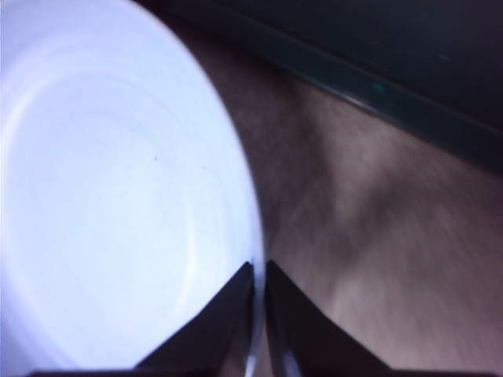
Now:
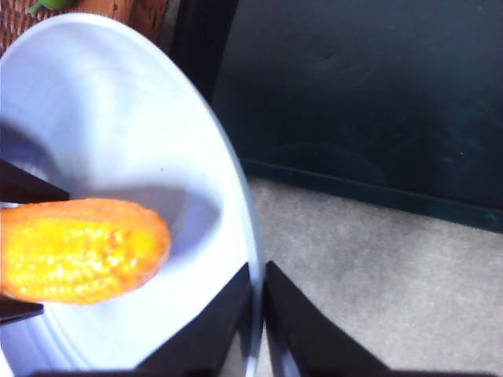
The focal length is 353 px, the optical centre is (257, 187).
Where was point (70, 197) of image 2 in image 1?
out of view
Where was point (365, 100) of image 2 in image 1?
out of view
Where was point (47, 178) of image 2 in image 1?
out of view
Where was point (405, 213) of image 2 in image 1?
out of view
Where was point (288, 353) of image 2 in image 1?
on the gripper
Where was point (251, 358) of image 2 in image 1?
moved
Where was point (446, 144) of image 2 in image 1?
out of view
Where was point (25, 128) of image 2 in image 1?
out of view
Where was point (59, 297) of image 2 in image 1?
out of view
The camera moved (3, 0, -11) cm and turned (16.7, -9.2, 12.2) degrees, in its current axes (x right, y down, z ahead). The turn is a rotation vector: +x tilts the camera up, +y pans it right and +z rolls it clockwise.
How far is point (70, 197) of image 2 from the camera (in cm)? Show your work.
Same point in image 1: out of view, so can't triangulate
Depth by eye ≈ 18.5 cm
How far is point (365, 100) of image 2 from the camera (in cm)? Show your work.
Same point in image 1: out of view, so can't triangulate
Depth by eye ≈ 20.4 cm
